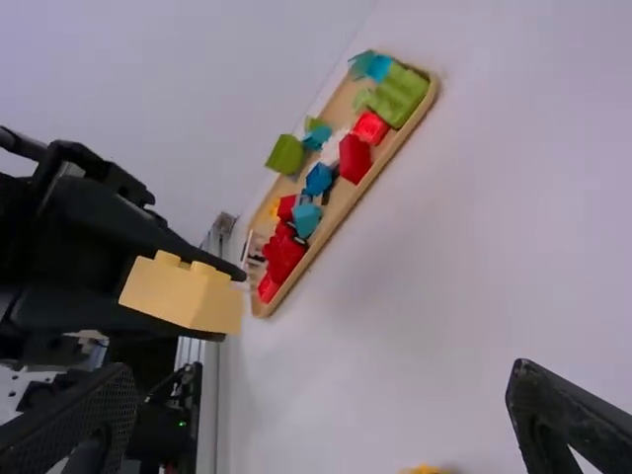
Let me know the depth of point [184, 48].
It's 68.6 centimetres away.
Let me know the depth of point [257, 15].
It's 67.7 centimetres away.
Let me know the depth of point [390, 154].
It's 42.3 centimetres away.
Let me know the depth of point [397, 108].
It's 41.4 centimetres away.
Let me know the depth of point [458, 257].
It's 29.3 centimetres away.
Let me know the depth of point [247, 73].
It's 72.6 centimetres away.
